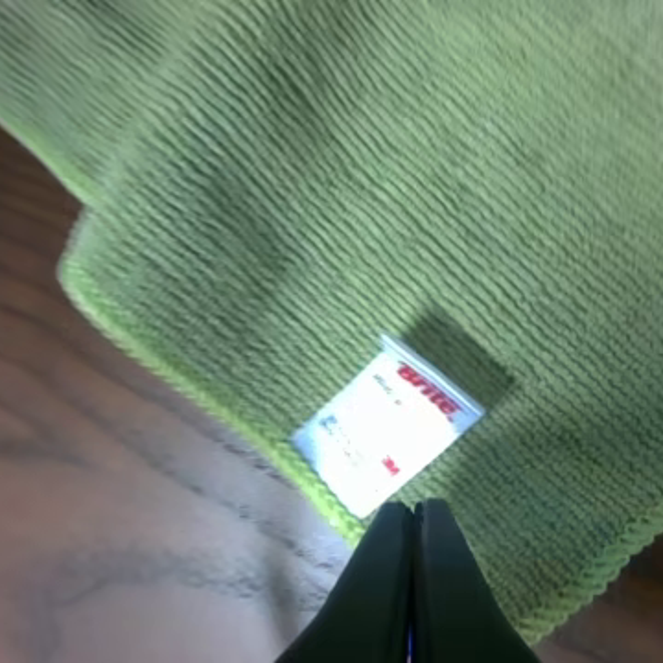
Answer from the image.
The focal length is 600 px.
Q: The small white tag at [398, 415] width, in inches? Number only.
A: 0.8
